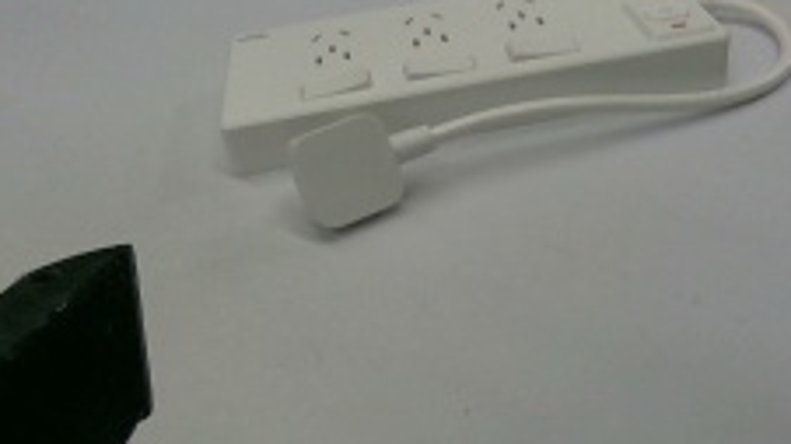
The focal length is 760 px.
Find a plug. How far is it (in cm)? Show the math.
Position in the image: (351, 155)
Edges: (298, 191), (431, 137)
Size in the image = √((431 − 298)² + (191 − 137)²) = 144 px
Actual size ≈ 5.3 cm
Depth = focal length × actual size / size in the image = 760 × 5.3 / 144 = 28.0 cm
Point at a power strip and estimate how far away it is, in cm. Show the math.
Position in the image: (603, 33)
Edges: (225, 107), (711, 18)
Size in the image = √((711 − 225)² + (107 − 18)²) = 494 px
Actual size ≈ 20.7 cm
Depth = focal length × actual size / size in the image = 760 × 20.7 / 494 = 31.8 cm
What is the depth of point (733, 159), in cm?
28.7
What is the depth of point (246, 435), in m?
0.216
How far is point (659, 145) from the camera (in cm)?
29.9
